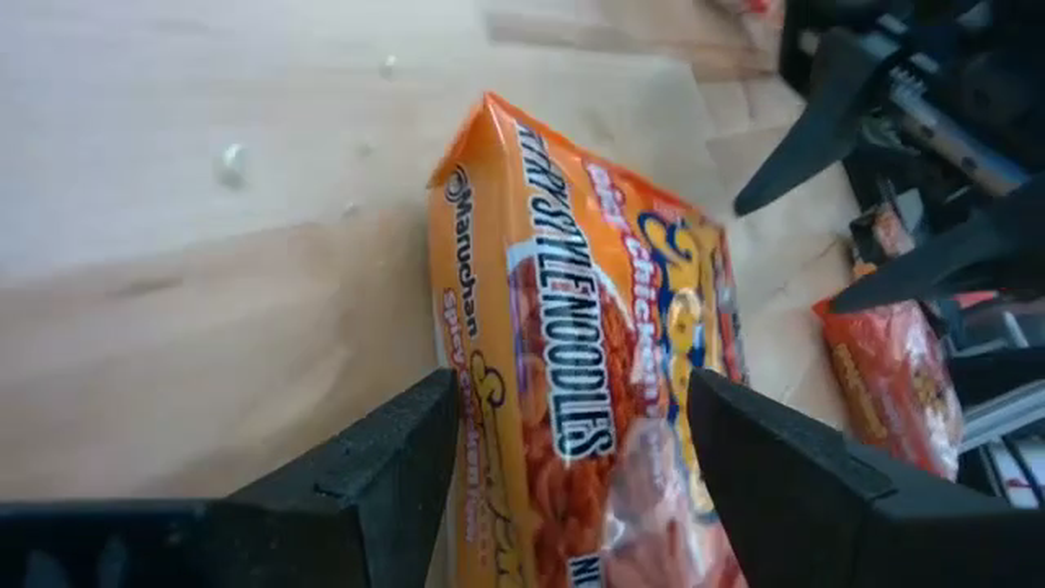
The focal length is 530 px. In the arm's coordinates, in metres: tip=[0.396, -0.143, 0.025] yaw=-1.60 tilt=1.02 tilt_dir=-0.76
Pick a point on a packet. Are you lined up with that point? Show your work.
Packet: pixel (582, 280)
Where the gripper would land if it went straight down: (576, 390)
Offset right in the picture ≈ -0.010 m
Offset up in the picture ≈ 0.020 m
Picture right, in the arm's axes = (cos(yaw), sin(yaw)) = (cos(-1.60), sin(-1.60)) = (-0.029, -1.000)
Picture up, in the arm's axes = (-sin(yaw), cos(yaw)) = (1.000, -0.029)
Move = offset right × picture right + offset up × picture up = -0.010 × (-0.029, -1.000) + 0.020 × (1.000, -0.029) = (0.020, 0.009) m
New position = tip + move = (0.396, -0.143) + (0.020, 0.009) = (0.416, -0.134) m
Length of the move = √(0.020² + 0.009²) = 0.022 m
Lined up (within 0.02 m)? 0.022 ≥ 0.02, so no
